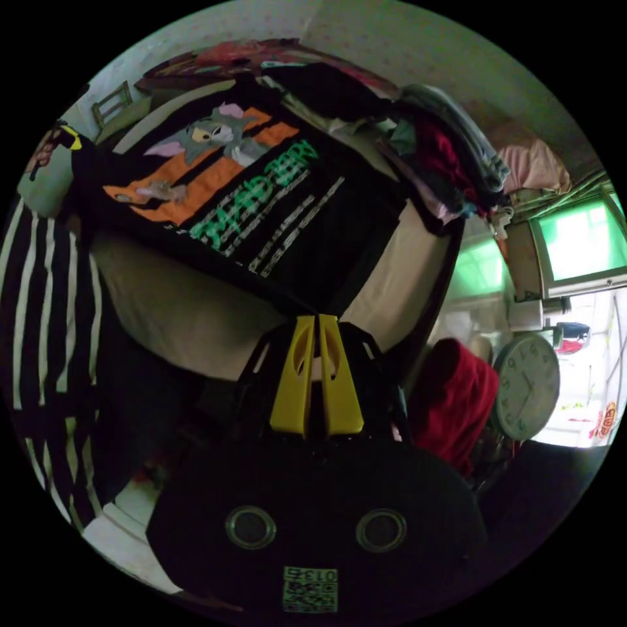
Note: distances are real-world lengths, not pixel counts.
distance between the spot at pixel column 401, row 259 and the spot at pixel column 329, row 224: 194 millimeters
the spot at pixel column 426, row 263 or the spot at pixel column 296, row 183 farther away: the spot at pixel column 426, row 263
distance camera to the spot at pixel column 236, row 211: 284 millimeters
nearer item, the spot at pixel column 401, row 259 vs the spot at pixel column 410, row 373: the spot at pixel column 410, row 373
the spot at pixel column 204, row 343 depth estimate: 265 millimeters
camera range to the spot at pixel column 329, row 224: 336 millimeters
